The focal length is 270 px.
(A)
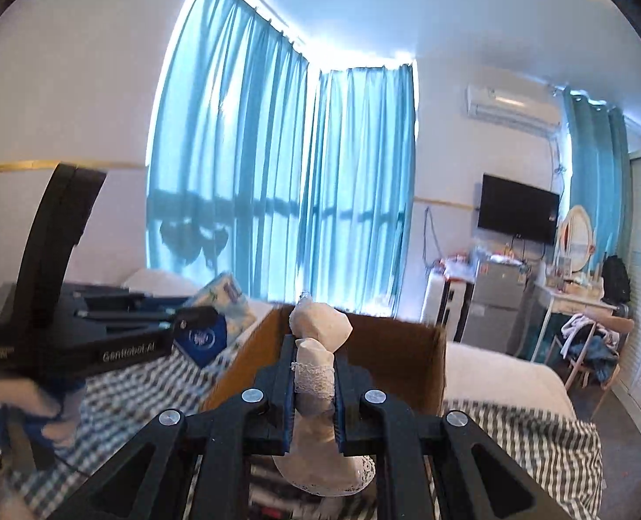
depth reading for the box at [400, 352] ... 39 centimetres
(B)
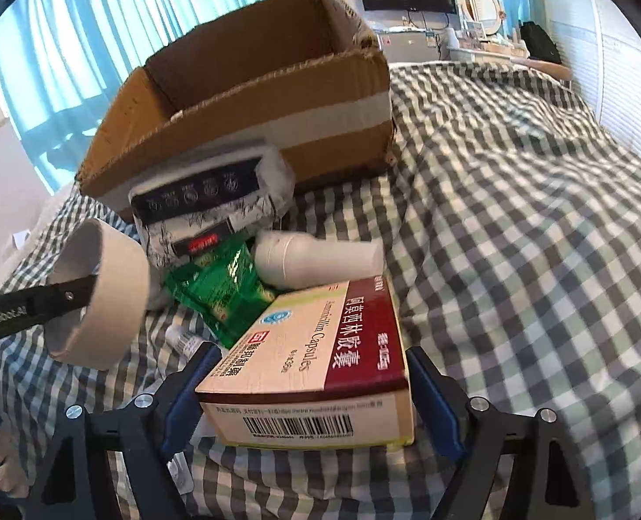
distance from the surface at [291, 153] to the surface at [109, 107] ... 26 centimetres
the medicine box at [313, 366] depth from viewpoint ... 8 centimetres
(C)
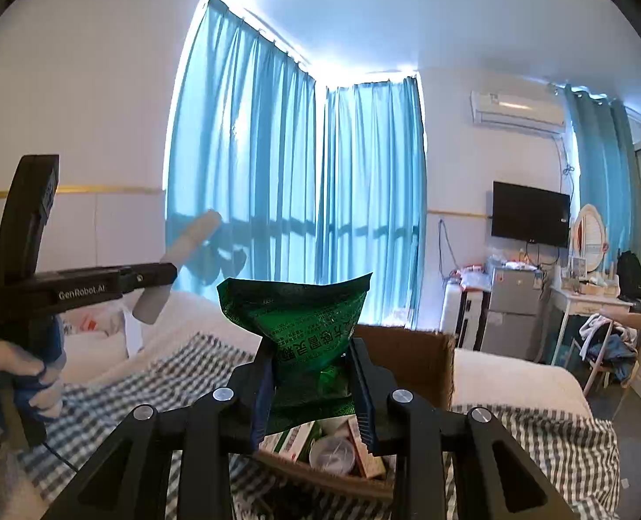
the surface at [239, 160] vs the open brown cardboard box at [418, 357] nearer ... The open brown cardboard box at [418, 357]
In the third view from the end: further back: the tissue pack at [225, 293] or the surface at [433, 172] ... The surface at [433, 172]
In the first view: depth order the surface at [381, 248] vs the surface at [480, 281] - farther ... The surface at [381, 248]
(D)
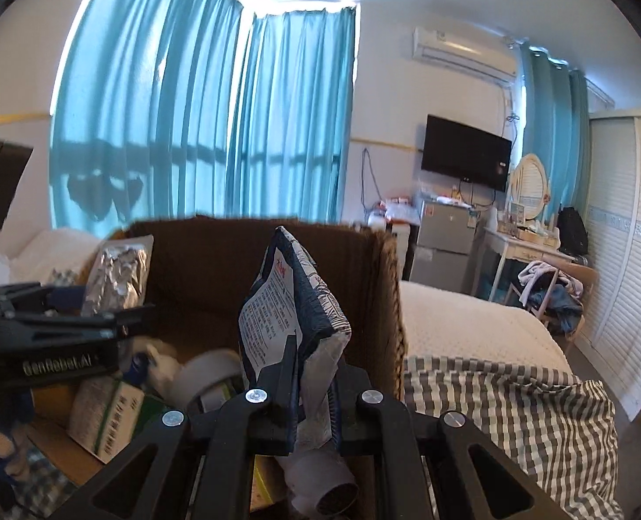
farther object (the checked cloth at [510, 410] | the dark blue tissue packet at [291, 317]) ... The checked cloth
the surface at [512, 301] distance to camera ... 139 centimetres
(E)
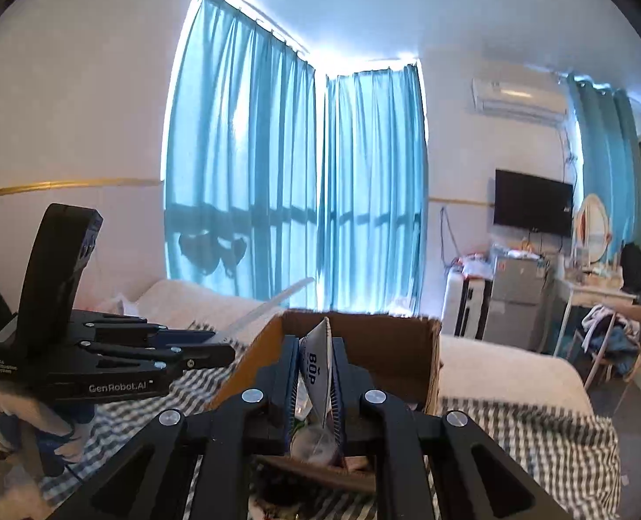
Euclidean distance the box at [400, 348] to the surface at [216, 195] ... 119 centimetres
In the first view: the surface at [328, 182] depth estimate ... 231 centimetres
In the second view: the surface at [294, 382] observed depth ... 8 centimetres
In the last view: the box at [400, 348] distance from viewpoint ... 39 centimetres
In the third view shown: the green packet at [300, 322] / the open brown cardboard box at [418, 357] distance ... 34 centimetres
